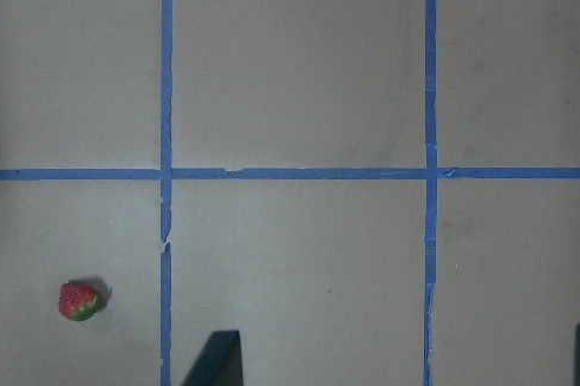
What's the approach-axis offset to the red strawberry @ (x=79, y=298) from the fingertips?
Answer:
313 mm.
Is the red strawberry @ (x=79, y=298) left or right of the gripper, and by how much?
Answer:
Left 267 mm.
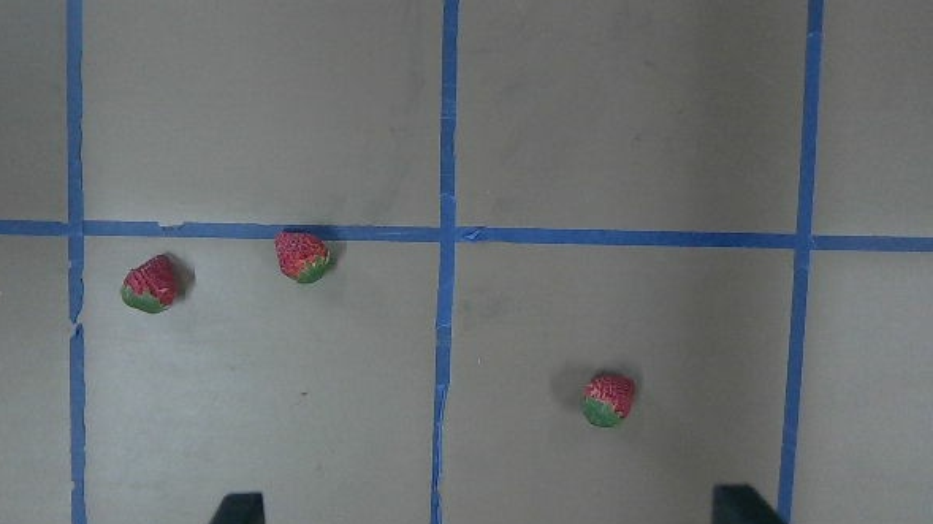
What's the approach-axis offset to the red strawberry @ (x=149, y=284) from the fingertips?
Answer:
296 mm.
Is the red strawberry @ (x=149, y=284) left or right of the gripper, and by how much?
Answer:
Left 189 mm.
